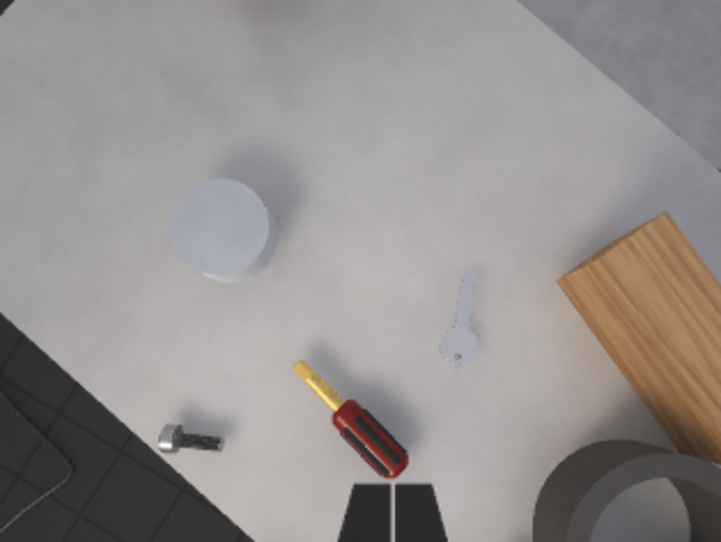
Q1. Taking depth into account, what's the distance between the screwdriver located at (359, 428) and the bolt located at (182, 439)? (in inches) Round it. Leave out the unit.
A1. 4

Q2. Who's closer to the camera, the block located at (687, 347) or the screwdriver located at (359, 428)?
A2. block

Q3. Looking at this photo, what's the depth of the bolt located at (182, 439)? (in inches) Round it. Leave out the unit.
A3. 10

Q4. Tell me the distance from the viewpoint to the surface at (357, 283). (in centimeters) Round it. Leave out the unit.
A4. 29

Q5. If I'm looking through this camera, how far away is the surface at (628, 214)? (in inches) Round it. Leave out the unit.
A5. 11

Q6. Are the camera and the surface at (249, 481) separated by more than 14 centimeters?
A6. yes

